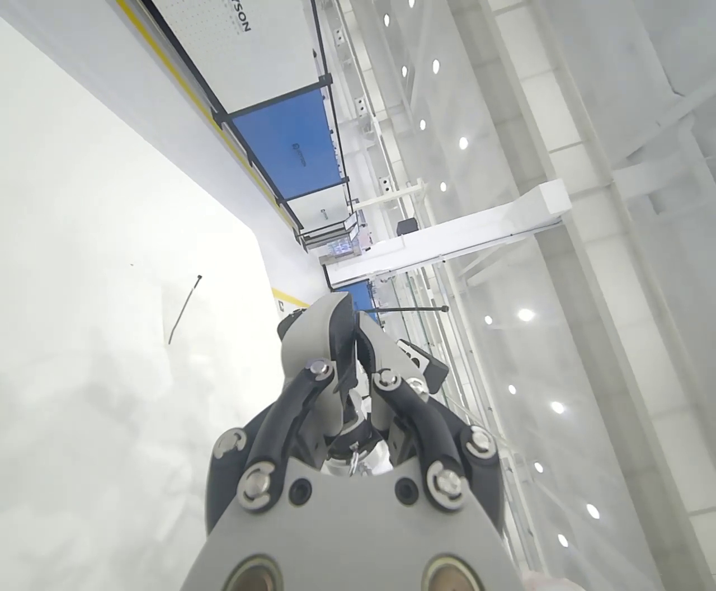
Query: Quick one: depth of pixel x=625, y=378? A rough figure will do.
Result: 2.4 metres
Query: Camera distance of pixel x=441, y=207? A rough figure will do.
Result: 4.0 metres
Query: What's the camera depth reading for pixel x=490, y=135? A rough figure will do.
Result: 3.2 metres
